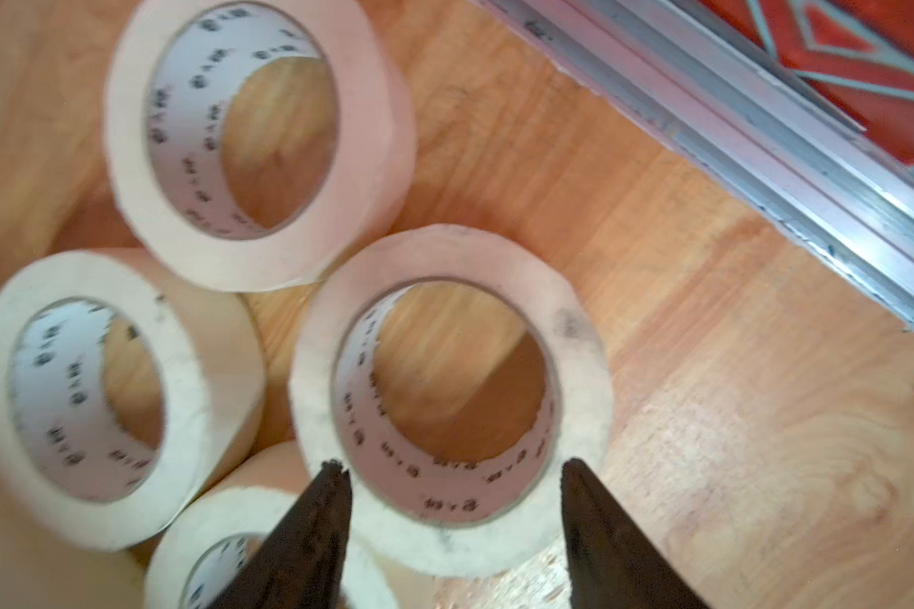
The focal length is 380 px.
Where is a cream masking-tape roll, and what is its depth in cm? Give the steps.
Position in the image: (106, 489)
Edge pixels: (18, 272), (205, 486)
Apparent size = √((205 - 18)² + (486 - 272)²) = 284 px
True size ≈ 11.4 cm
Depth = focal length × true size / apparent size = 380 × 11.4 / 284 = 15.3 cm
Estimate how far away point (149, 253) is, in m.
0.164
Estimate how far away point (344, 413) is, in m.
0.142
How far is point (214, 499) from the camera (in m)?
0.148
